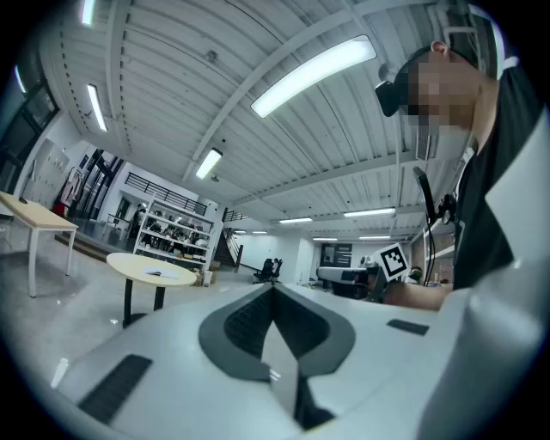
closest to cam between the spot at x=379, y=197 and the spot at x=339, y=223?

The spot at x=379, y=197

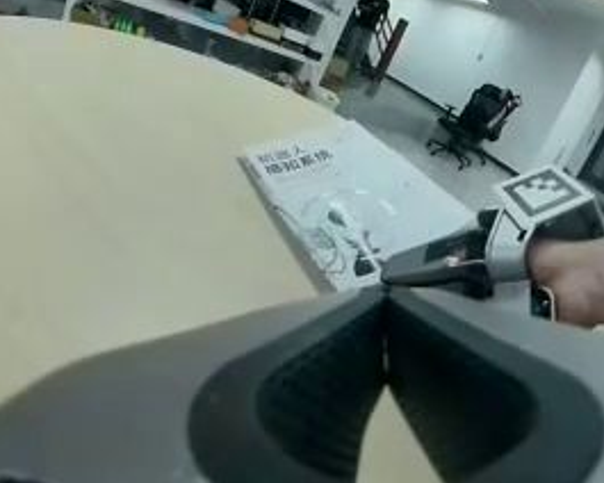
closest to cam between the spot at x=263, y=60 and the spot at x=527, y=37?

The spot at x=263, y=60

